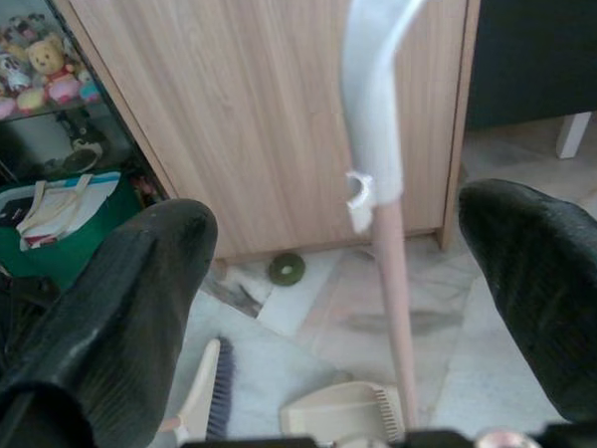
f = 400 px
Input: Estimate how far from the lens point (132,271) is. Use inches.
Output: Approx. 2.6 inches
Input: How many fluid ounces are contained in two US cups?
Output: 16 US fluid ounces
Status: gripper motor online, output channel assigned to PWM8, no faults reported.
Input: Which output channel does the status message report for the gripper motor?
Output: The gripper motor is assigned to output channel PWM8.
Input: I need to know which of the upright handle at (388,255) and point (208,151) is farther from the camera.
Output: Point (208,151)
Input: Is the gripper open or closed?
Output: The gripper is open, with its two dark fingers spread apart.
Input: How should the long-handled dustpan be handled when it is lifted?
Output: It should be gripped firmly by its pole and kept level so that any debris does not spill.
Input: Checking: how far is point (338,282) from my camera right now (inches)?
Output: Approx. 38.4 inches
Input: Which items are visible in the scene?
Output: Dustpan, brush, green ring, wooden cabinet, green bin, plush toys
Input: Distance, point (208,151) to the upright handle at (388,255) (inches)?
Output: Approx. 23.2 inches
